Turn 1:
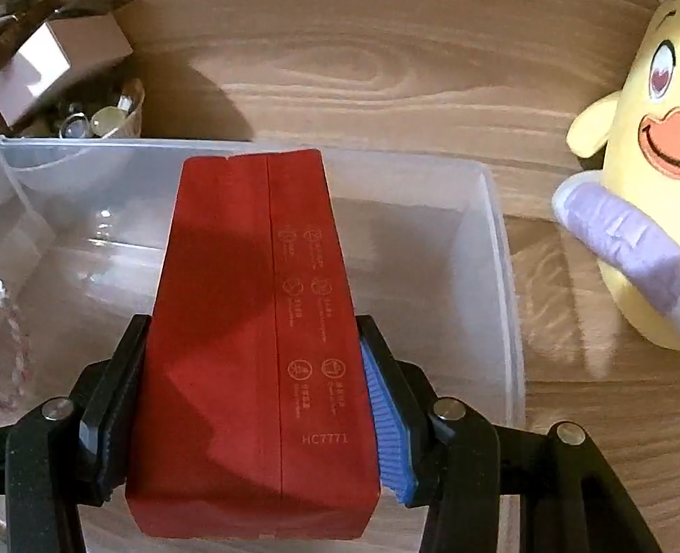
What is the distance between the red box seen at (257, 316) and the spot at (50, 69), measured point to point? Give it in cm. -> Approx. 19.6 cm.
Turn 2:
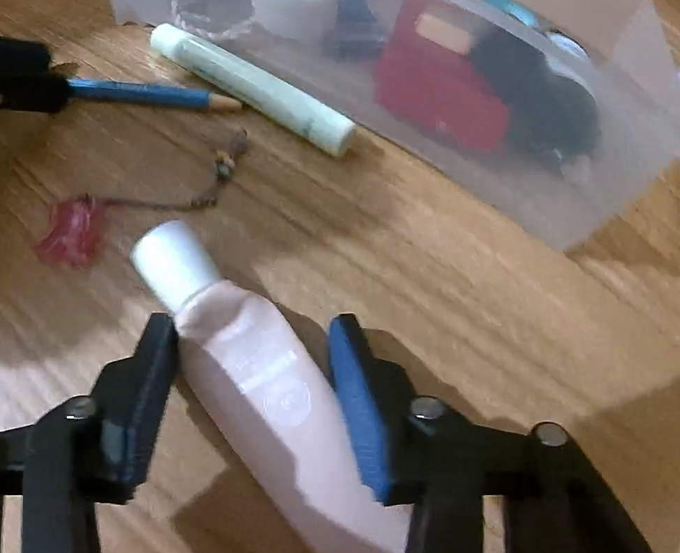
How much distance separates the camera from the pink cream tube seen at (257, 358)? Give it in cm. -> Approx. 11.3 cm.
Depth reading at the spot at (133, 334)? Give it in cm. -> Approx. 12.2 cm.
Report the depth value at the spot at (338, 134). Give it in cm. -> Approx. 15.1 cm.
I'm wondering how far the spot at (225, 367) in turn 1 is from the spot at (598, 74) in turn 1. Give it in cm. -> Approx. 26.8 cm.
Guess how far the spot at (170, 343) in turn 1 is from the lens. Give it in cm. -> Approx. 9.8 cm.
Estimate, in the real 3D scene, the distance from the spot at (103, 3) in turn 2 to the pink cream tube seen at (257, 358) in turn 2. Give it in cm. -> Approx. 23.0 cm.
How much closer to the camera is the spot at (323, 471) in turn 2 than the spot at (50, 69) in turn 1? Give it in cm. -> 7.4 cm.
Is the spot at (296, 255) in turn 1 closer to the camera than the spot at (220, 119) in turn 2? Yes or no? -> Yes.
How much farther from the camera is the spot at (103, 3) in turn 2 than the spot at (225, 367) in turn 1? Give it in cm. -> 9.5 cm.
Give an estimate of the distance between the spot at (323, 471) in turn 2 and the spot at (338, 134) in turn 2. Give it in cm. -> Approx. 11.2 cm.
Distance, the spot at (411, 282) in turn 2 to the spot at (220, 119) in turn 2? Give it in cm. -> Approx. 9.9 cm.
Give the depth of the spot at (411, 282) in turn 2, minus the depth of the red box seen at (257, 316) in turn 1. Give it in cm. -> 4.0 cm.
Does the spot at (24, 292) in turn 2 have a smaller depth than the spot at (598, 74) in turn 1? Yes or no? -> Yes.
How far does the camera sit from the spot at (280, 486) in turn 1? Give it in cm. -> Approx. 7.9 cm.
